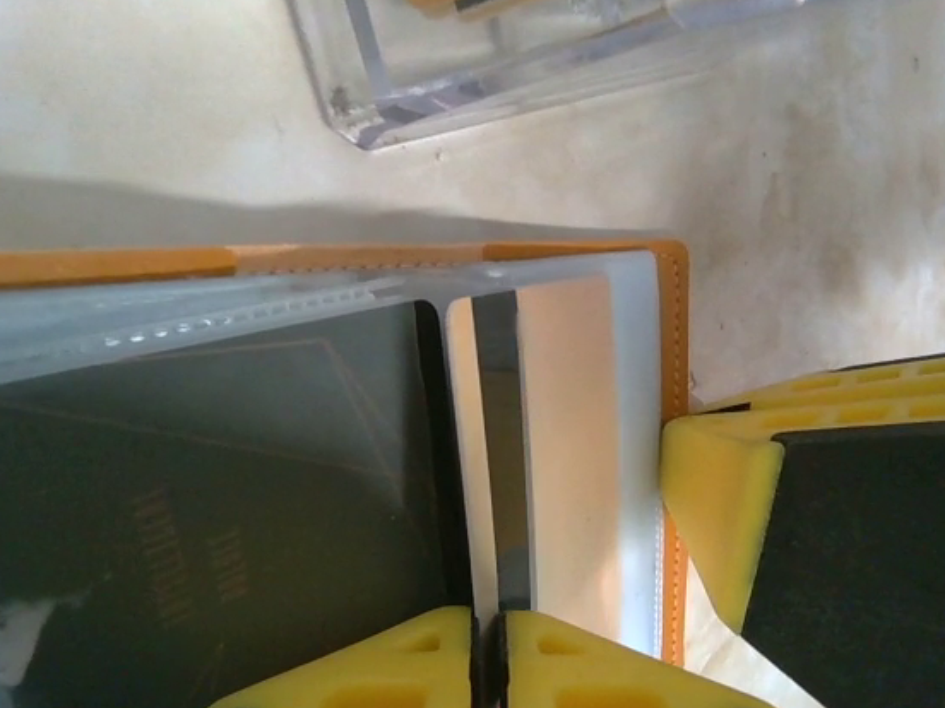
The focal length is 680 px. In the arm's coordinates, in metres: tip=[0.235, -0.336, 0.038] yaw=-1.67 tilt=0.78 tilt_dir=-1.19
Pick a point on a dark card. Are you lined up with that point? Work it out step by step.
Dark card: at (502, 426)
Spot straight below the gripper: (451, 619)
Offset right in the picture ≈ 0.006 m
Offset up in the picture ≈ 0.029 m
Picture right, in the arm's axes = (cos(yaw), sin(yaw)) = (cos(-1.67), sin(-1.67)) = (-0.099, -0.995)
Picture up, in the arm's axes = (-sin(yaw), cos(yaw)) = (0.995, -0.099)
Move = offset right × picture right + offset up × picture up = 0.006 × (-0.099, -0.995) + 0.029 × (0.995, -0.099) = (0.028, -0.009) m
Goal = tip + move = (0.235, -0.336) + (0.028, -0.009) = (0.263, -0.345) m
Distance to move = √(0.028² + (-0.009)²) = 0.029 m
Lined up (within 0.02 m)? 0.029 ≥ 0.02, so no
